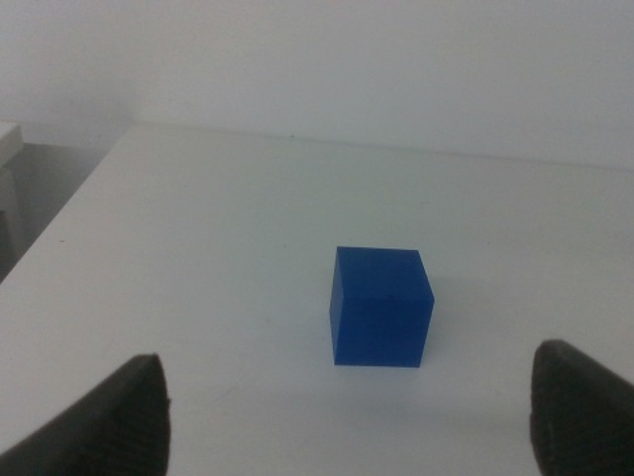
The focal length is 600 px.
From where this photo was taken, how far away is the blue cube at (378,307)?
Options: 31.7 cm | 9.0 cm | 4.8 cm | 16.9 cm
31.7 cm
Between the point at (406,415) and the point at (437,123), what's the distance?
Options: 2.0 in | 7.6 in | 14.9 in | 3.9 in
14.9 in
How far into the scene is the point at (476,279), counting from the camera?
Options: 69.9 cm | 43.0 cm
43.0 cm
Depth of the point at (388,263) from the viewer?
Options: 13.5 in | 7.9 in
13.5 in
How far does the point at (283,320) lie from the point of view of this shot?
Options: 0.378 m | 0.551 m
0.378 m
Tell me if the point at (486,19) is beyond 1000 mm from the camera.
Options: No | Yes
No
